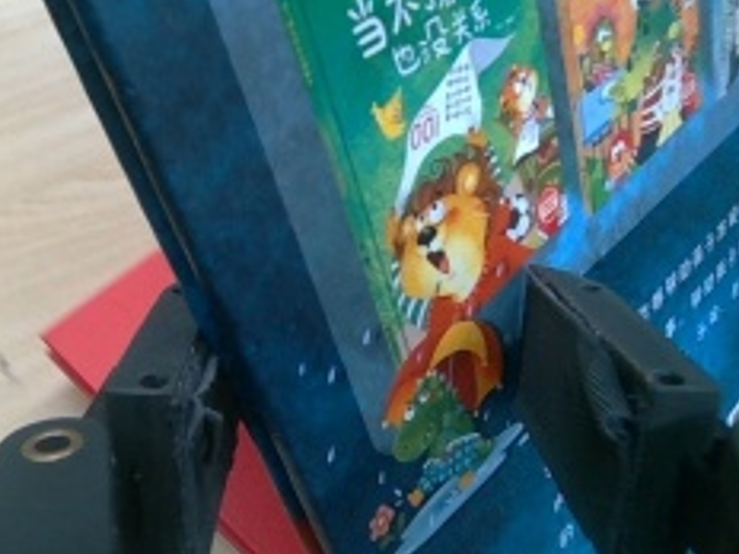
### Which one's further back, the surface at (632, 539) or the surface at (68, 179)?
The surface at (68, 179)

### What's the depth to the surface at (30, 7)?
About 337 millimeters

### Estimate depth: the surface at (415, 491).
About 94 millimeters

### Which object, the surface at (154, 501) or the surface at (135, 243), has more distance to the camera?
The surface at (135, 243)

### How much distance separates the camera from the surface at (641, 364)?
About 75 millimeters

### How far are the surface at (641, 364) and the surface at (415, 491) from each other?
About 36 millimeters

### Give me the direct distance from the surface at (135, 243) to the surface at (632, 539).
About 237 millimeters

